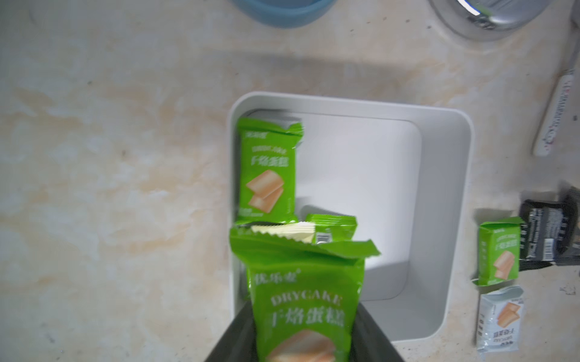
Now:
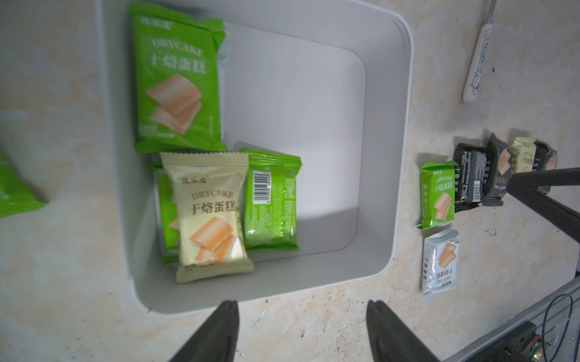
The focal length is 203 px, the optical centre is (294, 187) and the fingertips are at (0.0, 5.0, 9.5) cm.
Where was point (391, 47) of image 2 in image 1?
[450, 128]
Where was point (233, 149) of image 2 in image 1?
[302, 213]
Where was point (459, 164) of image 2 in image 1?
[525, 221]
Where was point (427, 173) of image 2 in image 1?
[487, 230]
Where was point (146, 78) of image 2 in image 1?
[247, 174]
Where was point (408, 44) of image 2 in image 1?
[469, 131]
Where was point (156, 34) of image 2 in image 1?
[255, 142]
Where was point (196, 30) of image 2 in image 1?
[283, 135]
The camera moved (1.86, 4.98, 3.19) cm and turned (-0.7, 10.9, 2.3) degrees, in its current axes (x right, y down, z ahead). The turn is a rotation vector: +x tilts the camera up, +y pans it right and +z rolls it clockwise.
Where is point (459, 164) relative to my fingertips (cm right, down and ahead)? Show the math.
Same point in image 1: (525, 221)
Lens distortion: small, but non-square pixels can throw off triangulation
Depth by eye ≈ 24.5 cm
Right of the camera = (x - centre x) * depth / focal length = (459 - 294) * 24.5 / 203 = 19.9 cm
Down from the camera = (y - centre y) * depth / focal length = (164 - 187) * 24.5 / 203 = -2.8 cm
Offset = (right, down, depth) - fingertips = (19.9, -2.8, 24.5) - (0.0, 5.0, 9.5) = (19.9, -7.8, 15.0) cm
If I closed now, would that point be between the fingertips? no
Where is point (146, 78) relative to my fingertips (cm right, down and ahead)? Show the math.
Same point in image 1: (247, 174)
Lens distortion: small
Corrected for the turn = (247, 174) rotated by (0.7, -10.9, -2.3) degrees = (203, 173)
Shift in y = 173 - 78 = 95 px
Pixels from centre = 173 - 187 = -14 px
Depth = (focal length * move down - pixels from centre * move ahead) / shift = (203 * 4.98 - (-14) * 3.19) / 95 = (1010.94 - (-44.66)) / 95 = 1055.6 / 95 = 11.1 cm
Right of the camera ≈ -8.1 cm
Down from the camera ≈ -5.6 cm
Offset = (right, down, depth) - fingertips = (-8.1, -5.6, 11.1) - (0.0, 5.0, 9.5) = (-8.1, -10.6, 1.6) cm
If I closed now, would that point be between the fingertips? no
